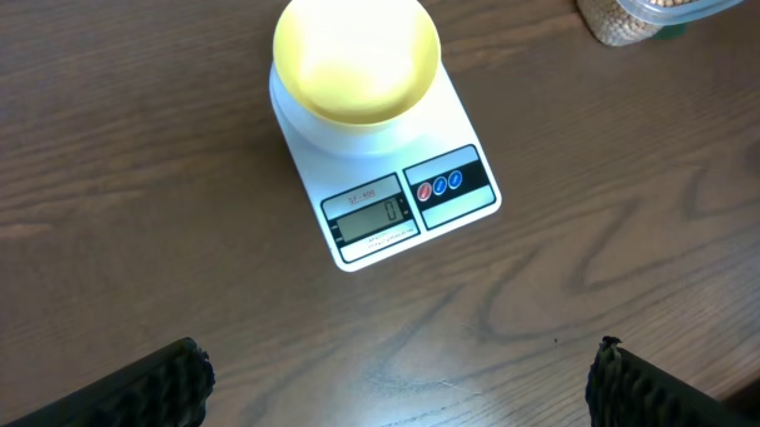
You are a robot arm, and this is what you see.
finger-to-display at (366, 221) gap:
24.1 cm
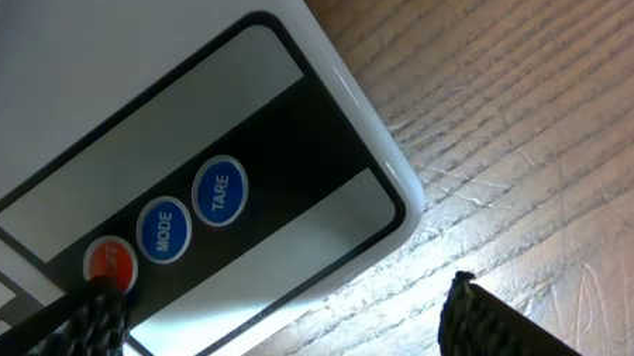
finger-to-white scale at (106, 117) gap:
5.2 cm
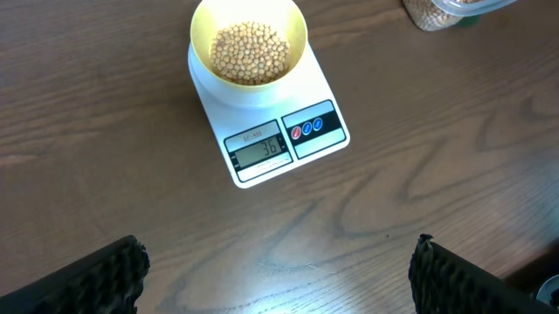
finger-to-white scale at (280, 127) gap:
25.0 cm
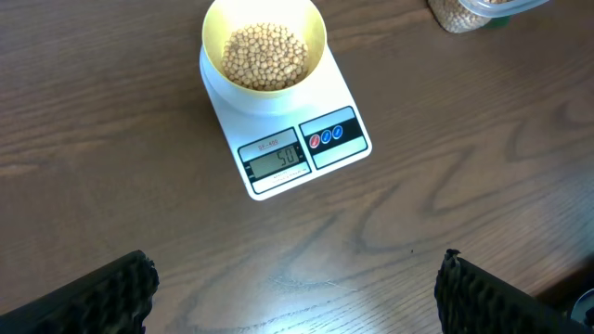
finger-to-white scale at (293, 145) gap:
24.6 cm
